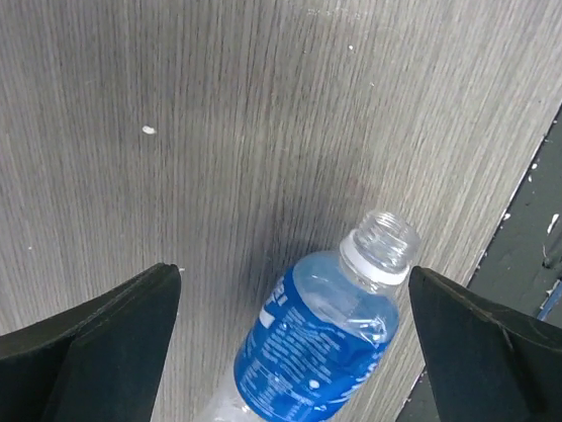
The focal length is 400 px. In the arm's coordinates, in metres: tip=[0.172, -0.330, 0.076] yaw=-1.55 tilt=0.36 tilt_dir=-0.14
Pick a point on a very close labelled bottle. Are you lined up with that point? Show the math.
Very close labelled bottle: at (318, 338)
Spot straight below the gripper: (287, 196)
Offset right in the image ≈ 0.010 m
Offset up in the image ≈ -0.041 m
Image right, in the arm's axes = (cos(yaw), sin(yaw)) = (cos(-1.55), sin(-1.55)) = (0.021, -1.000)
Image up, in the arm's axes = (-sin(yaw), cos(yaw)) = (1.000, 0.021)
Move = offset right × image right + offset up × image up = 0.010 × (0.021, -1.000) + (-0.041) × (1.000, 0.021) = (-0.041, -0.011) m
New position = tip + move = (0.172, -0.330) + (-0.041, -0.011) = (0.131, -0.341) m
Length of the move = √((-0.041)² + (-0.011)²) = 0.042 m
Lined up (within 0.02 m)? 0.042 ≥ 0.02, so no
